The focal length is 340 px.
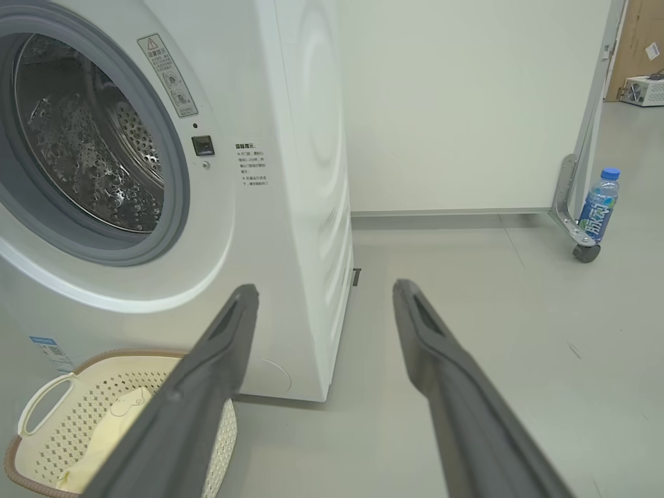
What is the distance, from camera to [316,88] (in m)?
0.465

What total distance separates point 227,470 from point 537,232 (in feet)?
3.289

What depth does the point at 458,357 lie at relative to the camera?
3.13 inches

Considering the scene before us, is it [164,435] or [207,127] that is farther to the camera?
[207,127]

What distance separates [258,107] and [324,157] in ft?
0.676

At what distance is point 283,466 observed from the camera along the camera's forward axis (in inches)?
20.74

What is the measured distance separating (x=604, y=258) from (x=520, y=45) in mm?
578

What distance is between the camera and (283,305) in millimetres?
470

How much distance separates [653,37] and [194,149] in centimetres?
324.1

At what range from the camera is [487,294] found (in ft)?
2.687

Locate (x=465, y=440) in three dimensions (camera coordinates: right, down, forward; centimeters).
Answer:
(2.5, 3.6, 6.5)

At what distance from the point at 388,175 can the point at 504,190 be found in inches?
13.35

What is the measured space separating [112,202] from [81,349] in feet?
0.934

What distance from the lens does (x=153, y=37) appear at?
32.4 cm

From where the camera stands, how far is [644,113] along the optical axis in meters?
2.075

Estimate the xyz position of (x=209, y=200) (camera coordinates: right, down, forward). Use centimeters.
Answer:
(-15.0, -5.9, 41.7)

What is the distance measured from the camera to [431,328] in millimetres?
91

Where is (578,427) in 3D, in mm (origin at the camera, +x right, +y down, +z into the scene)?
(391, 283, 537)

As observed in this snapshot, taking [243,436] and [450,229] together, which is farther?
[450,229]

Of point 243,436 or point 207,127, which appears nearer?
point 207,127

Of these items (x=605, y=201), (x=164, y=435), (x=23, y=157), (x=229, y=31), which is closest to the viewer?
(x=164, y=435)

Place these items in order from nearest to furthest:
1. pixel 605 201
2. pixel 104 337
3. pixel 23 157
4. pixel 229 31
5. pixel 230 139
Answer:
pixel 229 31, pixel 230 139, pixel 23 157, pixel 104 337, pixel 605 201

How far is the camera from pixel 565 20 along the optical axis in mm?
765
